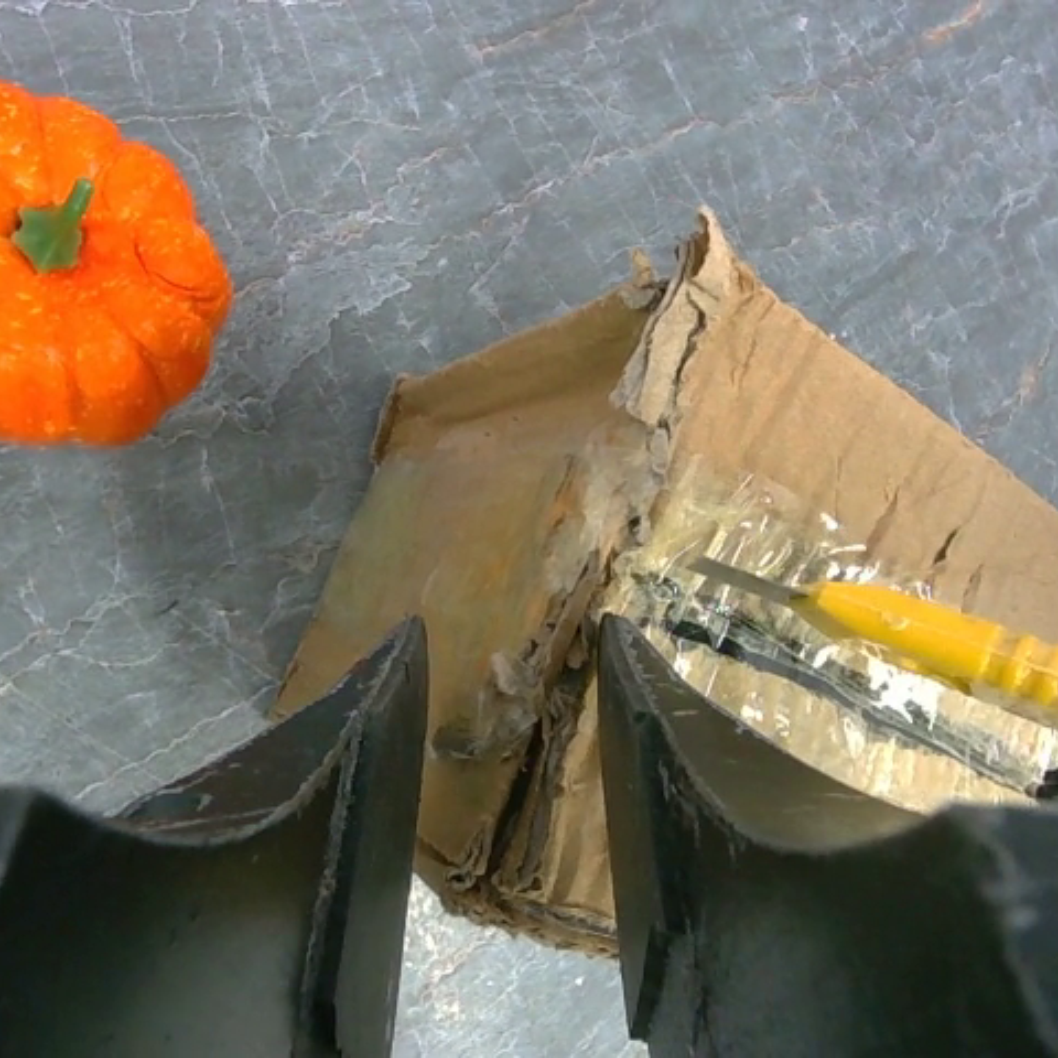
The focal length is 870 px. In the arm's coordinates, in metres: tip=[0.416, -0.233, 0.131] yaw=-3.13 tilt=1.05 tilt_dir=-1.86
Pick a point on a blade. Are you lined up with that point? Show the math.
Blade: pixel (708, 567)
Where the gripper would land if lowered straight down: (509, 643)
Gap right in the image ≈ 0.031 m
Gap up in the image ≈ 0.013 m
Image right, in the arm's axes = (cos(yaw), sin(yaw)) = (cos(-3.13), sin(-3.13)) = (-1.000, -0.012)
Image up, in the arm's axes = (-sin(yaw), cos(yaw)) = (0.012, -1.000)
Move = gap right × image right + gap up × image up = 0.031 × (-1.000, -0.012) + 0.013 × (0.012, -1.000) = (-0.031, -0.013) m
Target = tip + move = (0.416, -0.233) + (-0.031, -0.013) = (0.385, -0.246) m
Distance to move = √((-0.031)² + (-0.013)²) = 0.034 m
Lined up (within 0.02 m)? 0.034 ≥ 0.02, so no
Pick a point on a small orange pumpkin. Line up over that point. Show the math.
Small orange pumpkin: pixel (20, 265)
Where the gripper would land if lowered straight down: (509, 643)
Gap right in the image ≈ -0.081 m
Gap up in the image ≈ 0.077 m
Image right, in the arm's axes = (cos(yaw), sin(yaw)) = (cos(-3.13), sin(-3.13)) = (-1.000, -0.012)
Image up, in the arm's axes = (-sin(yaw), cos(yaw)) = (0.012, -1.000)
Move = gap right × image right + gap up × image up = -0.081 × (-1.000, -0.012) + 0.077 × (0.012, -1.000) = (0.082, -0.076) m
Target = tip + move = (0.416, -0.233) + (0.082, -0.076) = (0.498, -0.309) m
Distance to move = √(0.082² + (-0.076)²) = 0.112 m
Already lined up (within 0.02 m)? 0.112 ≥ 0.02, so no
